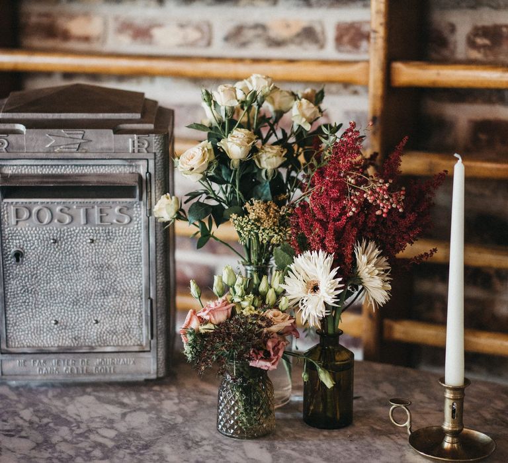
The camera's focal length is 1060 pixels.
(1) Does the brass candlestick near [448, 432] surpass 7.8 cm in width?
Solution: Yes.
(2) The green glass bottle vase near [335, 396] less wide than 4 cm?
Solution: No.
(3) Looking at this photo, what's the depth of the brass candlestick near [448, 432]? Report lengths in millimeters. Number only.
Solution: 1287
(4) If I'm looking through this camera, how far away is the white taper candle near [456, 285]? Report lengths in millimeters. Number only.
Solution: 1251
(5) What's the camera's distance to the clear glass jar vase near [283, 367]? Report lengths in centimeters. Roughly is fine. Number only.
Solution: 146
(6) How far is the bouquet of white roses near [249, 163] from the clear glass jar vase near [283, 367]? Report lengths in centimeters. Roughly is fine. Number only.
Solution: 29
